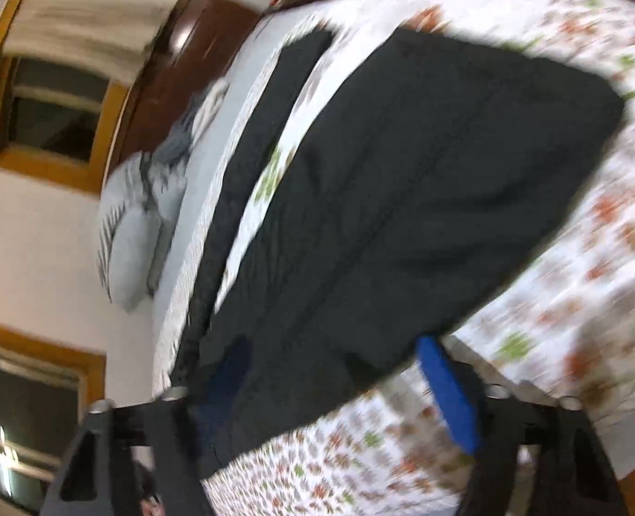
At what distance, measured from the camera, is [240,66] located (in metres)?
0.996

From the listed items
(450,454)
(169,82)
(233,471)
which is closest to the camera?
(450,454)

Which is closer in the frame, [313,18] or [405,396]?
[405,396]

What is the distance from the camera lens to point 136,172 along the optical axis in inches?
46.55

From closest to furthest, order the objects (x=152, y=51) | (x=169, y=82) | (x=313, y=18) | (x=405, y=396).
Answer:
1. (x=405, y=396)
2. (x=313, y=18)
3. (x=152, y=51)
4. (x=169, y=82)

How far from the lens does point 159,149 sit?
4.495 feet

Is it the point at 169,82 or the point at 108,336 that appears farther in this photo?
the point at 108,336

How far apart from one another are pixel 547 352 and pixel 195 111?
1.560m

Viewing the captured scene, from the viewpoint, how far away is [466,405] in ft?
0.273

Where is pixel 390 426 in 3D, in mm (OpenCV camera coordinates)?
(43, 101, 142)

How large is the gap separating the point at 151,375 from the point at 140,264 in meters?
0.914

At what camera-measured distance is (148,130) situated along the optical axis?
1540mm

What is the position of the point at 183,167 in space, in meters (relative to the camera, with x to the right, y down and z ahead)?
(-0.746, -0.499, 1.375)

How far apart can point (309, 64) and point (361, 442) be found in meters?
0.419

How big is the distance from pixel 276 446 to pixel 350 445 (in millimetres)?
115

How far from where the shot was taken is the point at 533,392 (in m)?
0.080

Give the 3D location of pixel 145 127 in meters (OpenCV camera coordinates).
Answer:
(-1.197, -0.893, 1.520)

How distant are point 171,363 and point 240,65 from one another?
3.856ft

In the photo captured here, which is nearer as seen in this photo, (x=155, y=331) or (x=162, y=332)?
(x=162, y=332)

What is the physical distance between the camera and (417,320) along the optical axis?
0.455ft

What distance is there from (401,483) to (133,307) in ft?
5.650

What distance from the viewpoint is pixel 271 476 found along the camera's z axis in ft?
0.781

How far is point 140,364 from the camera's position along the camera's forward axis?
162.6cm
